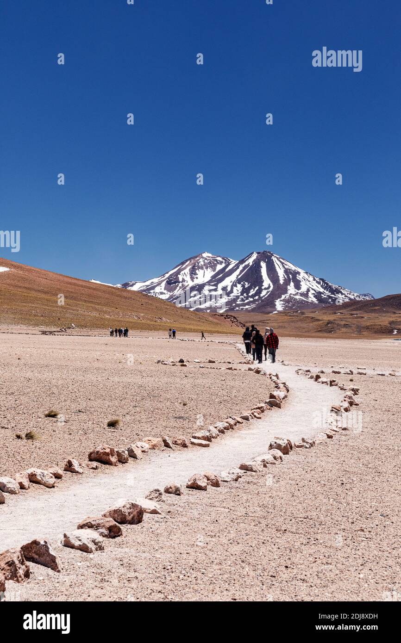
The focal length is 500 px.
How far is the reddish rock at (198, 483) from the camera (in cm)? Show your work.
Opposite edges: (185, 485), (207, 485)
Physical span ≈ 35.1 cm
Apparent span = 207 − 185 = 22 px
Distance from the camera = focal length × physical span ÷ apparent span = 500 × 35.1 ÷ 22 = 797.7 cm
